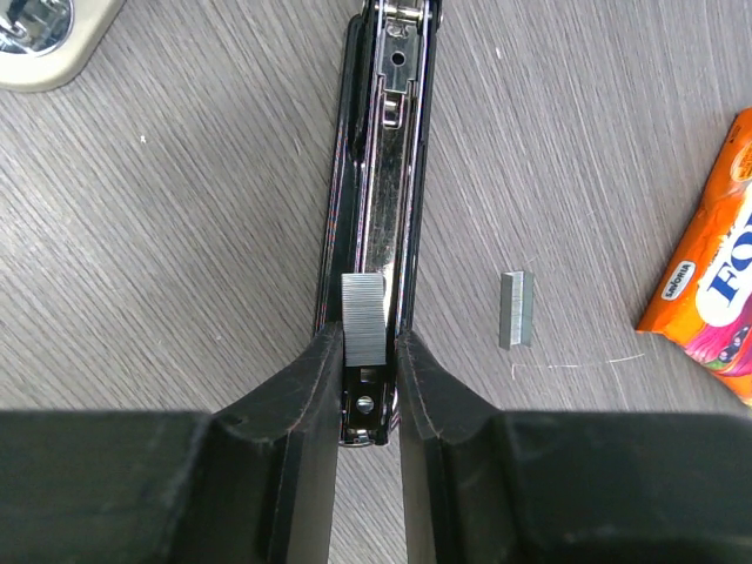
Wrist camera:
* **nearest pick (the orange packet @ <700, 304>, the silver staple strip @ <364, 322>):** silver staple strip
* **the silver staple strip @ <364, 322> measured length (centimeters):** 2.8
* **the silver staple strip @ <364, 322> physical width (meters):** 0.013
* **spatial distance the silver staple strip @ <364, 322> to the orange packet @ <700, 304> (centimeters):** 19.5
